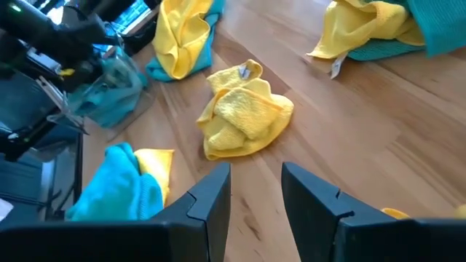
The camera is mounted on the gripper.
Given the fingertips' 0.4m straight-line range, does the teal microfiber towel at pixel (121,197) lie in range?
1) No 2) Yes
2
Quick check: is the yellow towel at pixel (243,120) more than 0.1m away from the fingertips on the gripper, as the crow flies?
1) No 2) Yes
2
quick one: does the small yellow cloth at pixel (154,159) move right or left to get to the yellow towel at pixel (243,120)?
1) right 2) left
1
